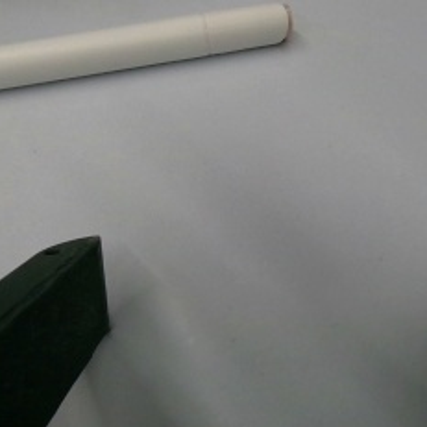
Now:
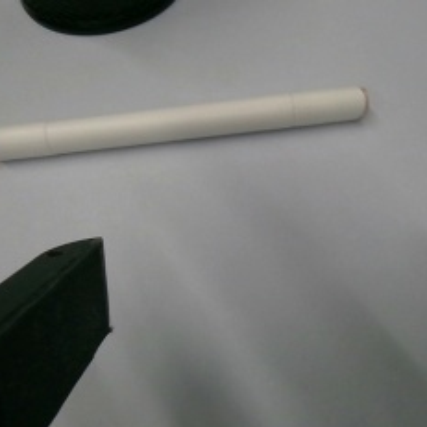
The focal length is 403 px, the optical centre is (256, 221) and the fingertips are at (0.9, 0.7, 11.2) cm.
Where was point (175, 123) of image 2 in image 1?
[67, 56]
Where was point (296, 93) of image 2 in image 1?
[209, 12]
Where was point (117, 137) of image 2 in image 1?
out of view
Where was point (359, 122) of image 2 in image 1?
[283, 47]
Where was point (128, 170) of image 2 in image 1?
[15, 118]
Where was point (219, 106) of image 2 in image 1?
[118, 34]
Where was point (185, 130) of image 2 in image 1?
[80, 65]
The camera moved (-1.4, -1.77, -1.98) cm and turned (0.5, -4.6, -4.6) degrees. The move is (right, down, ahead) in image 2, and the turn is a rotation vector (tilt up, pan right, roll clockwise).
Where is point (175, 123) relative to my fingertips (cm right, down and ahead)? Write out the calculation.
In image 1: (67, 56)
Lens distortion: small
Corrected for the turn = (67, 56) rotated by (-0.5, 4.6, 4.6) degrees = (119, 52)
Parallax in y = 52 − 123 = -71 px
Pixels from centre = 52 − 221 = -169 px
Depth = (focal length × move down − pixels from centre × move ahead) ÷ parallax = (403 × (-1.77) − (-169) × (-1.98)) ÷ (-71) = (-713.31 − 334.62) ÷ (-71) = -1047.93 ÷ (-71) = 14.8 cm
Right of the camera = (x − centre x) × depth ÷ focal length = (175 − 256) × 14.8 ÷ 403 = -3.0 cm
Down from the camera = (y − centre y) × depth ÷ focal length = (123 − 221) × 14.8 ÷ 403 = -3.6 cm
From the fingertips = (right, down, depth) − fingertips = (-3.0, -3.6, 14.8) − (0.9, 0.7, 11.2) = (-3.9, -4.3, 3.6) cm
If I closed now, would that point be between the fingertips? no
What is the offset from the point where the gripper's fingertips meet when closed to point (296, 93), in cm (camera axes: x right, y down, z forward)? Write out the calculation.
In image 1: (209, 12)
Lens distortion: small
Corrected for the turn = (209, 12) rotated by (-0.5, 4.6, 4.6) degrees = (258, 16)
Parallax in y = 16 − 93 = -77 px
Pixels from centre = 16 − 221 = -205 px
Depth = (focal length × move down − pixels from centre × move ahead) ÷ parallax = (403 × (-1.77) − (-205) × (-1.98)) ÷ (-77) = (-713.31 − 405.9) ÷ (-77) = -1119.21 ÷ (-77) = 14.5 cm
Right of the camera = (x − centre x) × depth ÷ focal length = (296 − 256) × 14.5 ÷ 403 = 1.4 cm
Down from the camera = (y − centre y) × depth ÷ focal length = (93 − 221) × 14.5 ÷ 403 = -4.6 cm
From the fingertips = (right, down, depth) − fingertips = (1.4, -4.6, 14.5) − (0.9, 0.7, 11.2) = (0.5, -5.3, 3.3) cm
If I closed now, would that point be between the fingertips? no
